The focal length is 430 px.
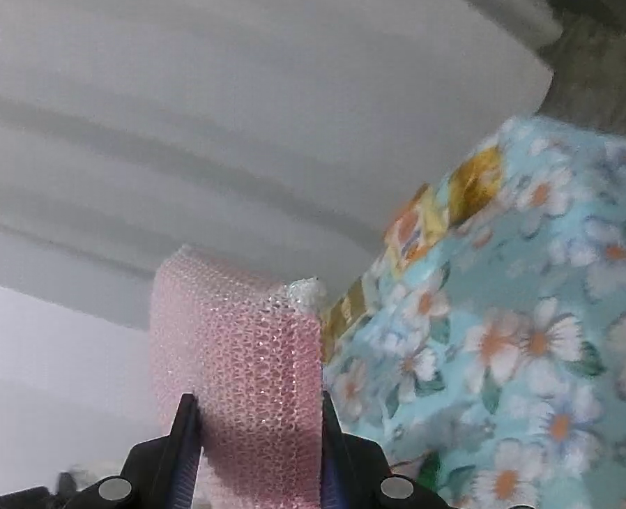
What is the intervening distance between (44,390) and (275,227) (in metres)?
1.10

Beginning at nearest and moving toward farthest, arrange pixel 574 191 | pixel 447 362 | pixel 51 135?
pixel 574 191
pixel 447 362
pixel 51 135

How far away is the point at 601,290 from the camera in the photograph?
24.1 centimetres

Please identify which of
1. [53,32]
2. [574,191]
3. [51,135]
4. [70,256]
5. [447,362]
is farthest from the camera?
[70,256]

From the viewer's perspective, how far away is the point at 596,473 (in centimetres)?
18.8

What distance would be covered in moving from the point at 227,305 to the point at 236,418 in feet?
0.09

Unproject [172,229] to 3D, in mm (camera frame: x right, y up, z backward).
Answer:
(-439, 84, -1313)

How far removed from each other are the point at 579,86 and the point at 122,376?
5.417 feet

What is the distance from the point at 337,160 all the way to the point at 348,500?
1.19 m

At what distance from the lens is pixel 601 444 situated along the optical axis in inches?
7.67

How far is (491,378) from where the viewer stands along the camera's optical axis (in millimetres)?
301

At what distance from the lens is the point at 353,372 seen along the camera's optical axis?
488 millimetres

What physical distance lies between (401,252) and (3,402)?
1.66 m

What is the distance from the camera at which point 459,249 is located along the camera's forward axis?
0.39 metres

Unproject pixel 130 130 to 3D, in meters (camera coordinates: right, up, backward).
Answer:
(-0.495, 0.358, -1.095)

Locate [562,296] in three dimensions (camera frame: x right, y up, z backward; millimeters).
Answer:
(176, -24, -266)

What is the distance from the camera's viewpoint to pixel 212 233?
133.6 centimetres

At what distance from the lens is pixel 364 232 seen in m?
1.39

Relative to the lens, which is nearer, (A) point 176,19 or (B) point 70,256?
(A) point 176,19

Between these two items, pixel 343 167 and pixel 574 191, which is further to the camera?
pixel 343 167

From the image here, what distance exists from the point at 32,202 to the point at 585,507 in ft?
4.88

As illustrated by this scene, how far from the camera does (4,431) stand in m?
1.24
